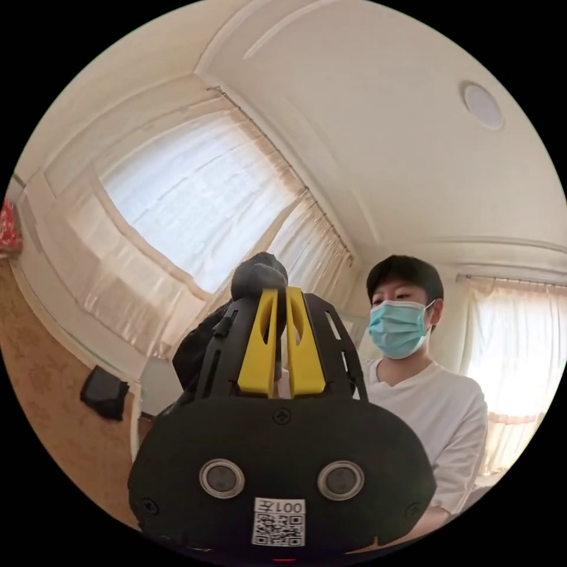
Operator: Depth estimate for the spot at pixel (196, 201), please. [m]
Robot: 1.140 m.
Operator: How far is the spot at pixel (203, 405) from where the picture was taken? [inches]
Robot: 1.9 in.
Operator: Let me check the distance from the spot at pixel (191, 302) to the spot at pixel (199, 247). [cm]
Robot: 45.2 cm.
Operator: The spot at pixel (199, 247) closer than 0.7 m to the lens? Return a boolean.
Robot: False
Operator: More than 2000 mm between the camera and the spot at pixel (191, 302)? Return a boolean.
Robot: False
